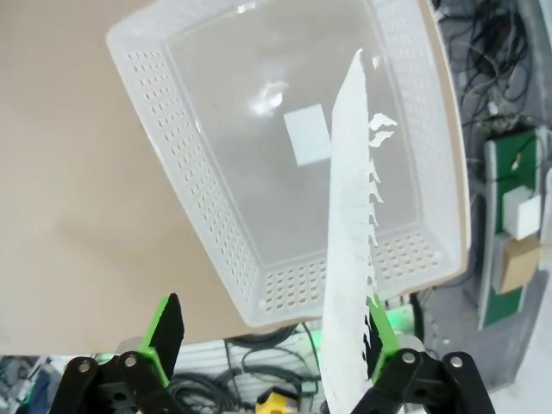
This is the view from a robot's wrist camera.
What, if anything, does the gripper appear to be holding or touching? The gripper's right finger appears to be touching a long white strip with a jagged edge.
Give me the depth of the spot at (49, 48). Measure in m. about 0.240 meters
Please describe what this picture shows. The picture shows a two-fingered gripper with black and green fingers above a pale perforated basket on a tan surface, with a long, jagged-edged white strip extending over the basket and cables and other equipment nearby.
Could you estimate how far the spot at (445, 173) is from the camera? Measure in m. about 0.223 meters
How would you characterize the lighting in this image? The scene is brightly lit, with glare visible on the smooth bottom of the basket.
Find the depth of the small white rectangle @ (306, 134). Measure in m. about 0.280 meters
